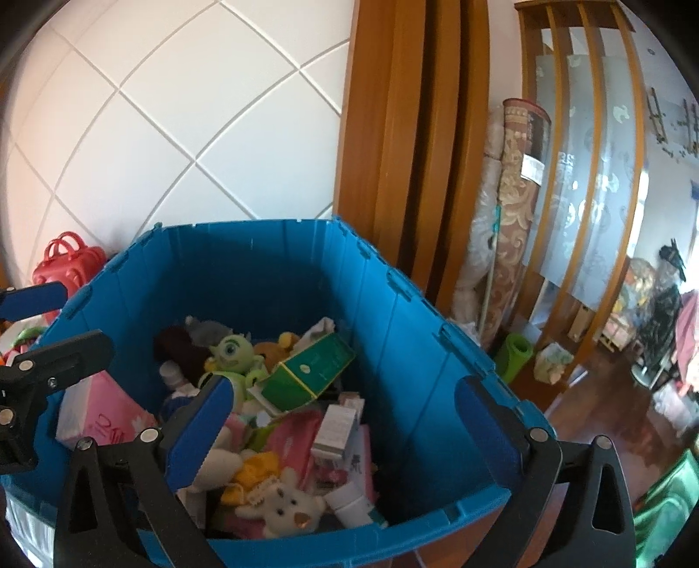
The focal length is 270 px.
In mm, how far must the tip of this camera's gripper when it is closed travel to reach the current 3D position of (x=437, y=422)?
131

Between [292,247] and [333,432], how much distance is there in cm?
41.8

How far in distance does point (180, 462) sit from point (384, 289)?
281 mm

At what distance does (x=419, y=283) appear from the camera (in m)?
0.900

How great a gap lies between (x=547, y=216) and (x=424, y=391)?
1.121 meters

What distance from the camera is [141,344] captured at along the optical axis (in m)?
0.329

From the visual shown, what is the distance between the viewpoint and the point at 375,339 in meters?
0.334

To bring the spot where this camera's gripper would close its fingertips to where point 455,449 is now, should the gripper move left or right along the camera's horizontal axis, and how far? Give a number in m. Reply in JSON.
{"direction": "right", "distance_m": 0.087}

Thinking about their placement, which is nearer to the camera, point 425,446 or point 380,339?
point 425,446

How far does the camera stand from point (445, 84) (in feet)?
1.873

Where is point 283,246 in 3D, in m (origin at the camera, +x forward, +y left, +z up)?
(0.556, 0.129, 0.111)

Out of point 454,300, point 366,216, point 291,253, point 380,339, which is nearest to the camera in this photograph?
point 380,339

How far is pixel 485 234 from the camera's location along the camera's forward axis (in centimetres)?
85.8

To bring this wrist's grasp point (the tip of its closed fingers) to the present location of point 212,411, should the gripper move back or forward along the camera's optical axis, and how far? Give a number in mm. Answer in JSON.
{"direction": "back", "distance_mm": 43}

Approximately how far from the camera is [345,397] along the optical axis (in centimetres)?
30.8

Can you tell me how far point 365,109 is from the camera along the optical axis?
0.605 meters

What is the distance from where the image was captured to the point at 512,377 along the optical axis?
1.020 m

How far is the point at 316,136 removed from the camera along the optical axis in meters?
0.701

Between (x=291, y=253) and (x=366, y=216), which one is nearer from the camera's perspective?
(x=291, y=253)

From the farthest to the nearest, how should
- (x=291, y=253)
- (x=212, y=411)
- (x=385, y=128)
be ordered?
(x=385, y=128) → (x=291, y=253) → (x=212, y=411)

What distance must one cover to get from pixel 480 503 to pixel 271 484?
170 mm

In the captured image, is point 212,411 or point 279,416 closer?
point 212,411

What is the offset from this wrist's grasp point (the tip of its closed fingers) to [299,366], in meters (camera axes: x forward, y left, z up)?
(0.149, 0.049, -0.036)

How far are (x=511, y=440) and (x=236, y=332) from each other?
628 millimetres

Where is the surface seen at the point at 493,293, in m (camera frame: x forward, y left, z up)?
(0.969, -0.605, 0.021)

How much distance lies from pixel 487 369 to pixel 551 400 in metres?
1.170

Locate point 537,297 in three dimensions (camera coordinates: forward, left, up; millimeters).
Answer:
(1085, -956, 5)
